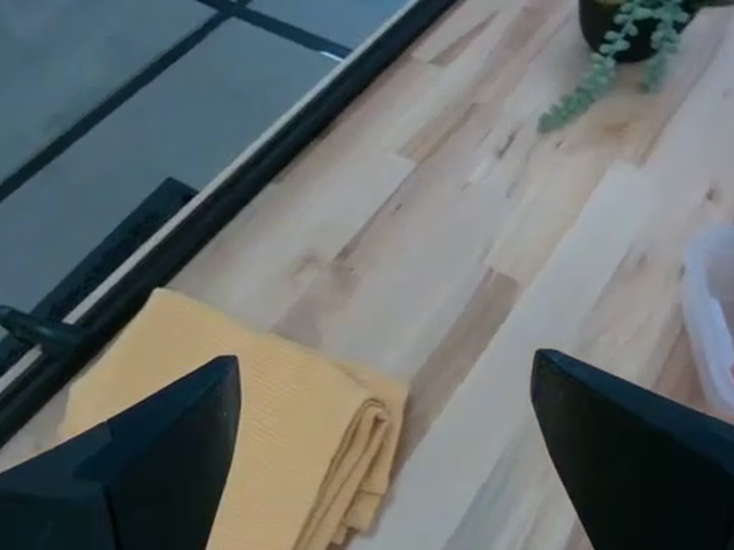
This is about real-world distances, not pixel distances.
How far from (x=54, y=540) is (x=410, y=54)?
1.808 feet

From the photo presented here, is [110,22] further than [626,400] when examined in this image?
Yes

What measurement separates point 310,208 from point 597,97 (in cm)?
27.5

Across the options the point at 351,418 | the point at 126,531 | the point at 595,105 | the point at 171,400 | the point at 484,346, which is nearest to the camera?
the point at 126,531

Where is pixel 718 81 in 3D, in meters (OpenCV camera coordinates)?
(0.308, -0.170, 0.485)

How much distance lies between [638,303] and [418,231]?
0.162 m

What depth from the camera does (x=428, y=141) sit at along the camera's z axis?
47.1cm

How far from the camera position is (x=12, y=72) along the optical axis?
2.063 m

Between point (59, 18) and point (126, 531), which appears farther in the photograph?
point (59, 18)

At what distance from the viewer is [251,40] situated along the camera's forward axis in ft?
6.781

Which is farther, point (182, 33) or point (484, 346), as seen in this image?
point (182, 33)

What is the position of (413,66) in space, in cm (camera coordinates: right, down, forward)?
(4.5, -20.4, 52.7)

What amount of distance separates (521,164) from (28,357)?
40.7 centimetres

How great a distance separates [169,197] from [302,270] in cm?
51.4

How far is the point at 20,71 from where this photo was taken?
2.061 metres

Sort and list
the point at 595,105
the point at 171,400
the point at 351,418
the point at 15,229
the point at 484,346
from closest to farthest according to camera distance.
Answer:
the point at 171,400
the point at 351,418
the point at 484,346
the point at 595,105
the point at 15,229

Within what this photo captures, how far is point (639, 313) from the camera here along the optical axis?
0.372 metres

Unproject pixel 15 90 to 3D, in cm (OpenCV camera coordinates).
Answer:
(-138.0, -72.5, 199.7)

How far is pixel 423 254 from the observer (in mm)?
409

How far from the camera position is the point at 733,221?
40.7 cm

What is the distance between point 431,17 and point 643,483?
56.6cm

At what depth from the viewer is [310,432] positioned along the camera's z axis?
0.961 ft

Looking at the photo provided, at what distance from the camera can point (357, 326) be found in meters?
0.380
